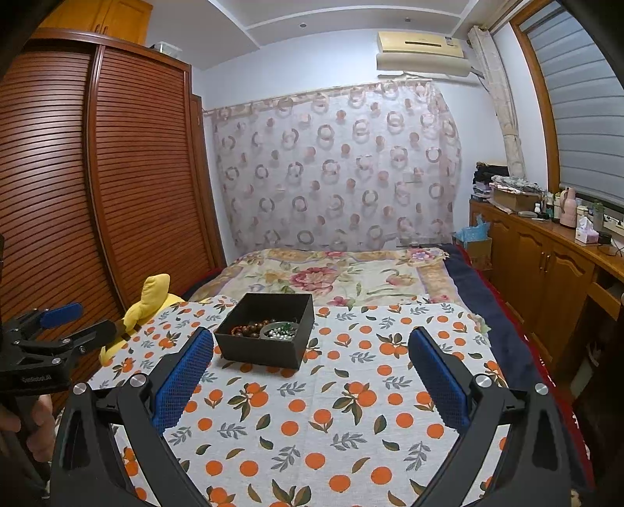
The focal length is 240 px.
[request] what depth is the surface at (135, 118) at
In mm, please. A rough figure will do.
[reply] 748
[request] What is the depth value of the surface at (412, 143) (mm)? A rough figure will do.
[reply] 1787
[request] Does the surface at (118, 210) or the surface at (284, 77) sit farther from the camera?
[reply] surface at (284, 77)
[request] distance from the surface at (412, 143) to the dish at (280, 332) (mm)? A rough figure will do.
[reply] 2053
[request] the surface at (503, 192) further from lens than the dish at (280, 332)
(yes/no)
[reply] yes
